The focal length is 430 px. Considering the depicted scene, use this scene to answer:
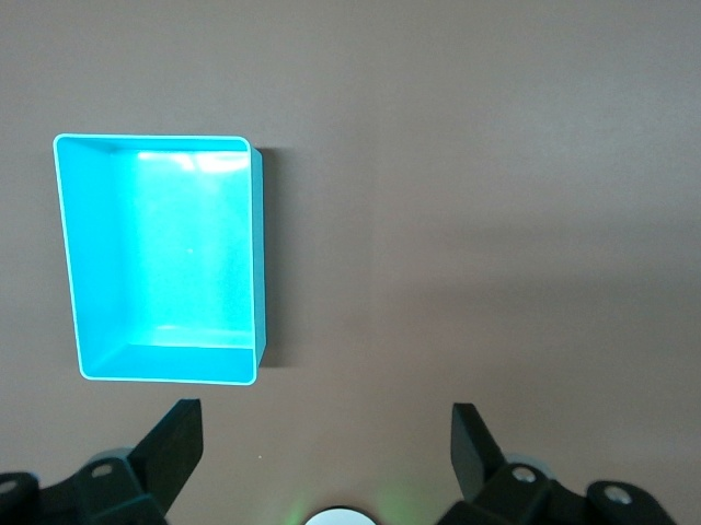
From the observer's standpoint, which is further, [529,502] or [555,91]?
[555,91]

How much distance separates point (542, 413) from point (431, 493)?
229mm

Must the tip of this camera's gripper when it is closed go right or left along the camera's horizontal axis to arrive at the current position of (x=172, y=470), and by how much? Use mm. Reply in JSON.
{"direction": "left", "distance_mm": 44}

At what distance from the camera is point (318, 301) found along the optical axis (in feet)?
2.120

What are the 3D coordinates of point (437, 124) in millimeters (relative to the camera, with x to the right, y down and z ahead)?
(117, -201, 594)

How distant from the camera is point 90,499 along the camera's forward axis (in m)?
0.094

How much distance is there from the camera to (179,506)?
72.1 cm

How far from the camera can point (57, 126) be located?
60.2cm

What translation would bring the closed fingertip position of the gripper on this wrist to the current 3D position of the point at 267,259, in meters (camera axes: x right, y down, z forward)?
(-0.118, -0.073, 0.471)

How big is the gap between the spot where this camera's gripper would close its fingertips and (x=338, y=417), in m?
0.550

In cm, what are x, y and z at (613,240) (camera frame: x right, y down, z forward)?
(38.4, -4.0, 62.2)

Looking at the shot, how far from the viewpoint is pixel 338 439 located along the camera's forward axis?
69.1 cm

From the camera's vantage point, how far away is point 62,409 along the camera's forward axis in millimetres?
688

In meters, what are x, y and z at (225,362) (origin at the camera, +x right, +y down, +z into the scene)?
(-0.188, 0.140, 0.619)

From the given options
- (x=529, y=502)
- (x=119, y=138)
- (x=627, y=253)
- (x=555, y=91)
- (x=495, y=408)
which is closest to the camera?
(x=529, y=502)

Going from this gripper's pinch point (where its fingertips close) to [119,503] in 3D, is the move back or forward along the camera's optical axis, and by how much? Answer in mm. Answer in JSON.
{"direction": "back", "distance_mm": 75}

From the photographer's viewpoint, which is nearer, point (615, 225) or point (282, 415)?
point (615, 225)

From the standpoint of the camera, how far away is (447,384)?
2.197 feet

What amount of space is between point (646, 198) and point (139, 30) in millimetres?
753

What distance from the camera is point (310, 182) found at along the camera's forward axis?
61.2cm

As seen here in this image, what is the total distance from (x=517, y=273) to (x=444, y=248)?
11.8 cm

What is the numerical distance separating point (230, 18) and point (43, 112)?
0.300m

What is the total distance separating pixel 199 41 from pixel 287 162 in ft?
0.658

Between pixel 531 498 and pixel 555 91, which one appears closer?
pixel 531 498

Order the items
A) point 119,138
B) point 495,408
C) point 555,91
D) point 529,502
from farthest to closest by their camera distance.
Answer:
point 495,408
point 555,91
point 119,138
point 529,502

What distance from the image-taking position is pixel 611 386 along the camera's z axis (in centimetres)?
66.6

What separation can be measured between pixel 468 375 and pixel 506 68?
0.454m
